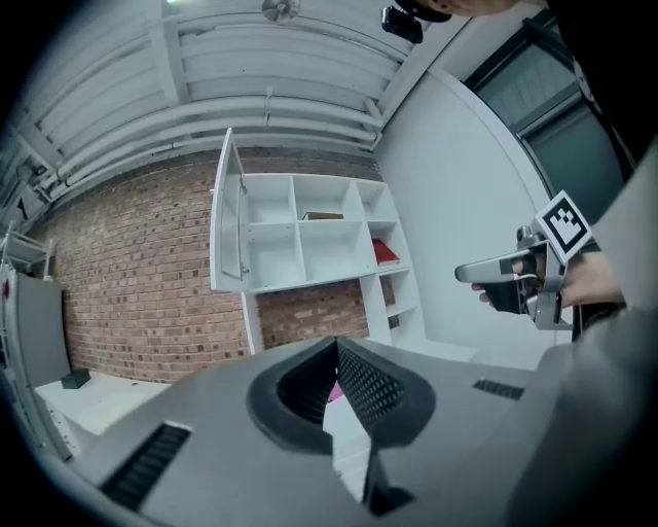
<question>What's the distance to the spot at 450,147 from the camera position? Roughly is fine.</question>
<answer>31 inches</answer>
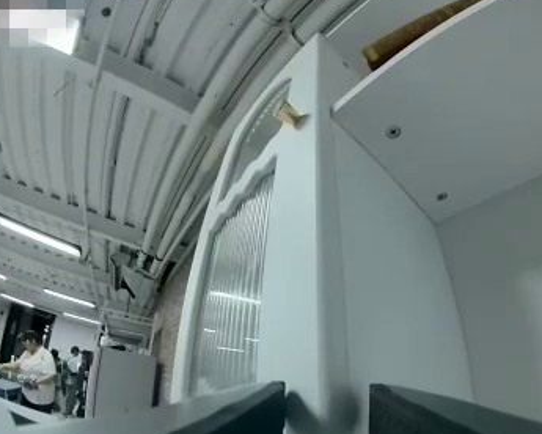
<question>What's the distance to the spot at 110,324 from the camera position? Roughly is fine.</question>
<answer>96 inches</answer>
